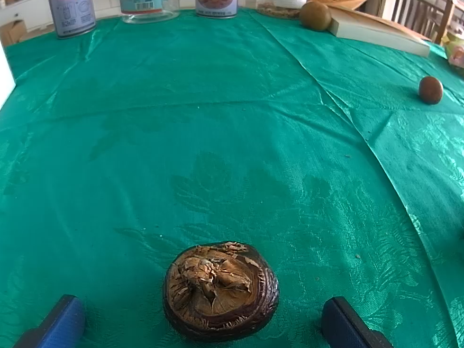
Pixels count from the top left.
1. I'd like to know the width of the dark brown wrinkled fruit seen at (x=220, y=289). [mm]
40 millimeters
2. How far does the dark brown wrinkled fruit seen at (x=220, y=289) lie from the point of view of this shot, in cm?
9.2 centimeters
